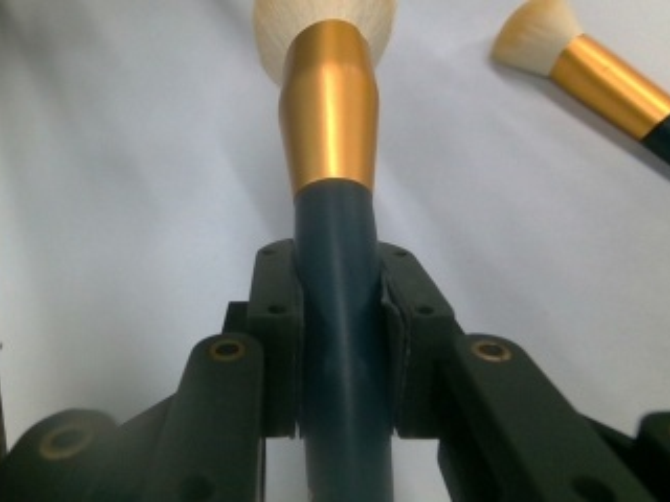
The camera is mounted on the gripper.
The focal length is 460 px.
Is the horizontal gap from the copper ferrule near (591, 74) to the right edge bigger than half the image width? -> no
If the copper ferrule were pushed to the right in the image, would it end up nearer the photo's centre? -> no
